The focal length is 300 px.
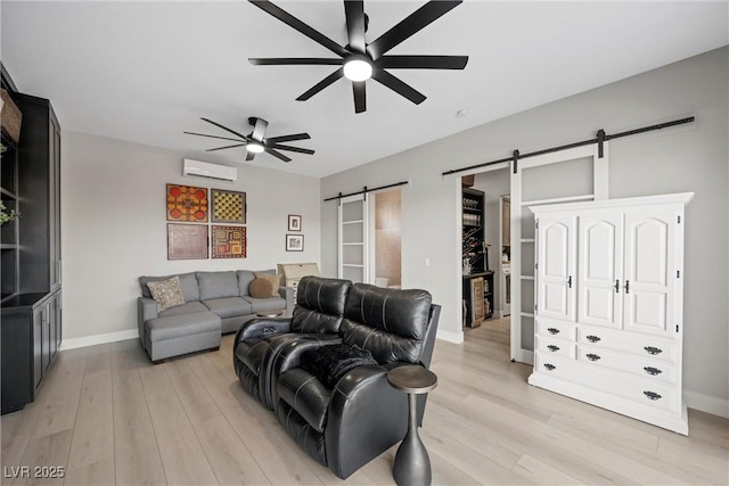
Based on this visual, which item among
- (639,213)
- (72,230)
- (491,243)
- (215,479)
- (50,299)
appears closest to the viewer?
(215,479)

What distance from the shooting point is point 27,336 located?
2.46 metres

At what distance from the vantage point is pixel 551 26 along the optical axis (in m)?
2.12

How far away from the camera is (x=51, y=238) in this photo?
3.24m

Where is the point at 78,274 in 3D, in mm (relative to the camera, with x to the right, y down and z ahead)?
(-3889, 433, 4031)

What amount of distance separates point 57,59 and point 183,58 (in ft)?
3.43

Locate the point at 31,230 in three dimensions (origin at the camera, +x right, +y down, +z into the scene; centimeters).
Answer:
(-342, -13, 304)

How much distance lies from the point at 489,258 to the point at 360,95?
4.57 m

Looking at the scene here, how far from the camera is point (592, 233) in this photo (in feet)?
8.59

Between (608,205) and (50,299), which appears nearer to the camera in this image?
(608,205)

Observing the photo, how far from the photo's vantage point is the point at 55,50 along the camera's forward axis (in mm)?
2354

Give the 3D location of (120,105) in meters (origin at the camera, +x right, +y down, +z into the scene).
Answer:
(-2.69, -1.52, 3.27)

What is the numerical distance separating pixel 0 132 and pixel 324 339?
3320mm

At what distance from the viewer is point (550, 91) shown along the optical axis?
9.82 feet

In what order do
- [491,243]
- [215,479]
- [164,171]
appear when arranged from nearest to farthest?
1. [215,479]
2. [164,171]
3. [491,243]

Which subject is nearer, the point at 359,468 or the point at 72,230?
the point at 359,468

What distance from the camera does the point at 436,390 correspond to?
283cm

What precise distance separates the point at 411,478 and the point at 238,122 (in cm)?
394

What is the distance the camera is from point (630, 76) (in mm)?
2725

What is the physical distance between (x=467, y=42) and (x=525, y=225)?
6.81 ft

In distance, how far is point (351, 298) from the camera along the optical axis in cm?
263

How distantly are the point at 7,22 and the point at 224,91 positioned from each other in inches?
55.5

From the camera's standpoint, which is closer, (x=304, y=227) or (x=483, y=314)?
(x=483, y=314)
